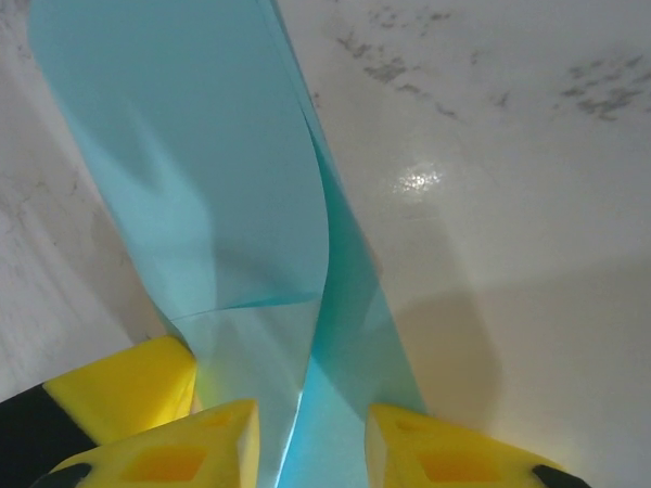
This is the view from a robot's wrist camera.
How far is the fingertip position from the teal paper at (179,89)? (Unit: millimeters) No need to be exact. 84 millimeters
